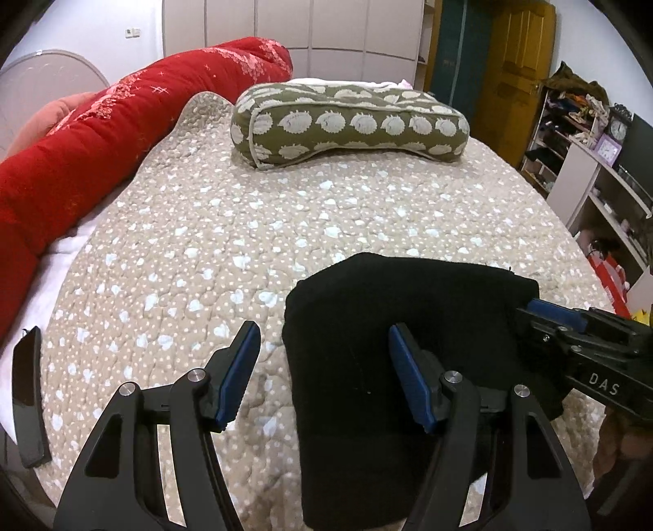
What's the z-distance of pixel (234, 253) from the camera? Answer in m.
0.227
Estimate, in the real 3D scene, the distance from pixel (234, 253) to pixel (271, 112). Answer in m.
0.201
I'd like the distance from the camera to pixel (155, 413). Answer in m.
0.058
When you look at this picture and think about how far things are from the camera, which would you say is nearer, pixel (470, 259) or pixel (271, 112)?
pixel (470, 259)
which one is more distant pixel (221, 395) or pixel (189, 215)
pixel (189, 215)
